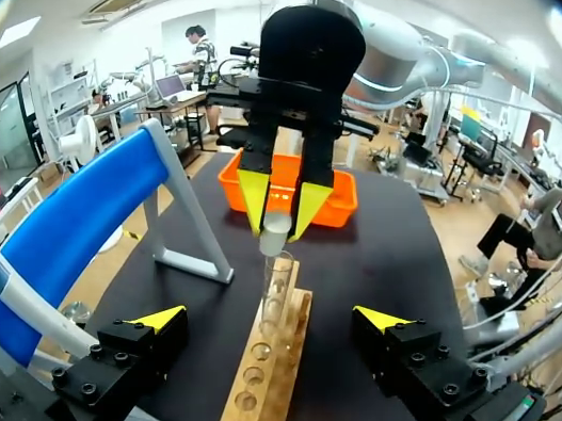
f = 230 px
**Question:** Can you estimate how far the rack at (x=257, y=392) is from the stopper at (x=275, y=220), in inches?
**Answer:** Close to 7 in.

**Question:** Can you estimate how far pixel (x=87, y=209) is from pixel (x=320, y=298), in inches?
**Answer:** Close to 14 in.

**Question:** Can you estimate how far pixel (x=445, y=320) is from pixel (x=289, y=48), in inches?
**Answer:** Close to 19 in.

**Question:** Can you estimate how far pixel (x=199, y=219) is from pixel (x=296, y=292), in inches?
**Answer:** Close to 7 in.

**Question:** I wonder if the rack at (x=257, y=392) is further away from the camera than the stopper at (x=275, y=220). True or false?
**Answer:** True

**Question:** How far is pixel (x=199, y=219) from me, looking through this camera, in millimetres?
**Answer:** Looks like 294 mm.

